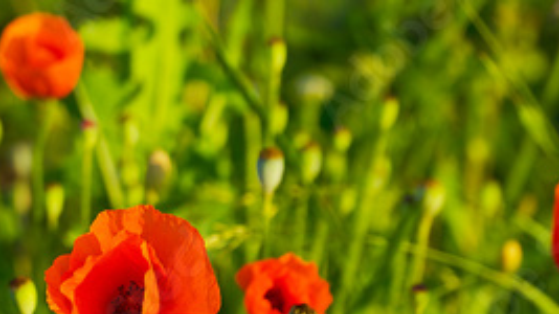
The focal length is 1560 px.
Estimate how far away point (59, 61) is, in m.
0.595
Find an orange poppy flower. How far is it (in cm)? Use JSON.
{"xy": [137, 283], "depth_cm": 49.2}
